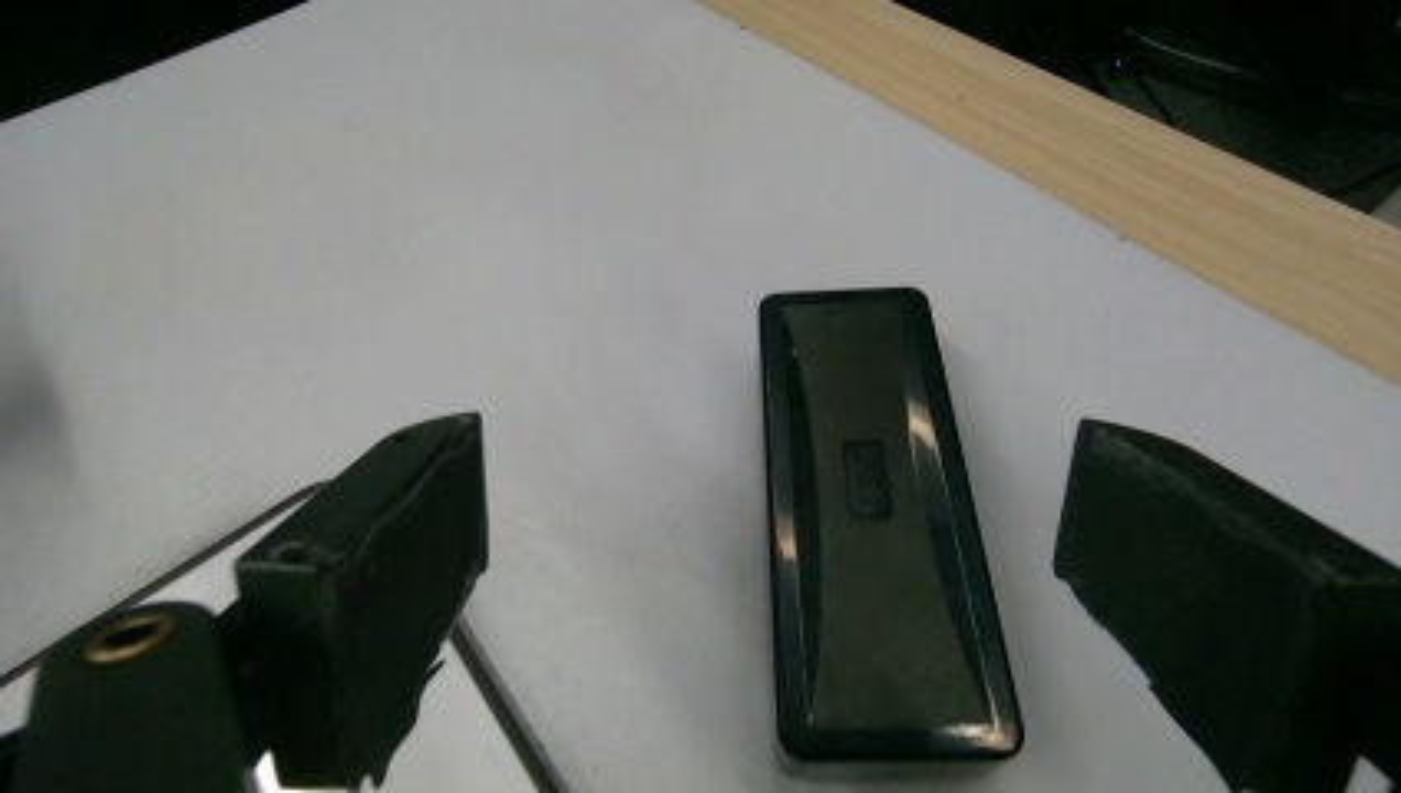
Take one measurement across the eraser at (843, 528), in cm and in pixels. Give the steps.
Real size ≈ 4.8 cm
Endpoints: (771, 532), (975, 521)
Size in the image = √((975 − 771)² + (532 − 521)²) = 204 px
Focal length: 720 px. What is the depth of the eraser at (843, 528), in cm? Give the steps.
Depth = focal length × real size / size in the image = 720 × 4.8 / 204 = 16.9 cm
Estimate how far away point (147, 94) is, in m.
0.366
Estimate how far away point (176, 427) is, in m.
0.239
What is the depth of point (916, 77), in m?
0.354
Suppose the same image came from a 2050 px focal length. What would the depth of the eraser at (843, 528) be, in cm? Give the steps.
Depth = focal length × real size / size in the image = 2050 × 4.8 / 204 = 48.2 cm
